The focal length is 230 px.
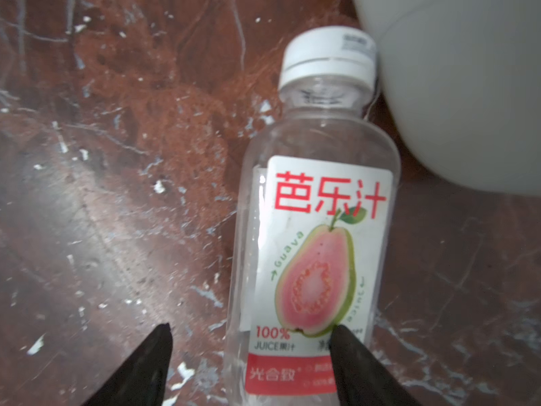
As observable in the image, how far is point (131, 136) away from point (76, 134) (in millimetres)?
28

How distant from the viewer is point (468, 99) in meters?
0.087

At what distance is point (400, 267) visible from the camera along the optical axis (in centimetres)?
15.1

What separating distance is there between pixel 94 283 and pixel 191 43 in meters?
0.136

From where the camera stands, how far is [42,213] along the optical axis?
0.113 metres

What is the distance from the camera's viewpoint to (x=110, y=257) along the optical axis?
0.397 ft

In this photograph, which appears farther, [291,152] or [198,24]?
[198,24]

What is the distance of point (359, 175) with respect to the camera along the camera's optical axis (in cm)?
9.1

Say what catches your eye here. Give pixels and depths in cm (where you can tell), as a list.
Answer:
- clear plastic bottle [314,217]
- bin [475,88]: 8.3 cm

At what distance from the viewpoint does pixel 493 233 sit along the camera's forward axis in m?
0.160

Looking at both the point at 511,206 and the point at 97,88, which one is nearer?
the point at 97,88

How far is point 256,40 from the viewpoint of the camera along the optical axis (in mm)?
124

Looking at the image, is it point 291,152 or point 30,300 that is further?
point 30,300

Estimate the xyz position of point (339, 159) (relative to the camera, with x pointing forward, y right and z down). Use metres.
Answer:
(0.090, 0.026, -0.015)

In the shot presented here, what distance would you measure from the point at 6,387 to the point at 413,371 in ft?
0.826

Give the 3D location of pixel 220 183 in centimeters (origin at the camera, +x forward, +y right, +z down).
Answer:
(12.8, -2.9, -1.0)

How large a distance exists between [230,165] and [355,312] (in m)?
0.090

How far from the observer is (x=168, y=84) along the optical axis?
4.66 inches
